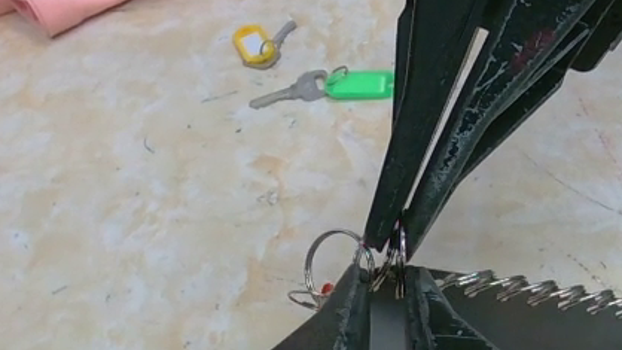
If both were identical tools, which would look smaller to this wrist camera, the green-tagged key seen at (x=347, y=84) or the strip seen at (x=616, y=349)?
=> The green-tagged key
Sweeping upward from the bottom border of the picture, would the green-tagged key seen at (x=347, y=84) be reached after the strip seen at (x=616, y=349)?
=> Yes
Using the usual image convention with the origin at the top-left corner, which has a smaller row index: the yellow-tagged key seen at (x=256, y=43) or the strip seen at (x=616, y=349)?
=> The yellow-tagged key
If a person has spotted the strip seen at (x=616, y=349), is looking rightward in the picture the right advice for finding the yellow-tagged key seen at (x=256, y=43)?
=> No
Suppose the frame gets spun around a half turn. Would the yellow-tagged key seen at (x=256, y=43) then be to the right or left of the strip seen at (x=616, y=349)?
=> Right
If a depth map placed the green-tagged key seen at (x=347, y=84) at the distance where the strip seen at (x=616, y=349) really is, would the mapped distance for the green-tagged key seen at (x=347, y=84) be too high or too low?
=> Too low
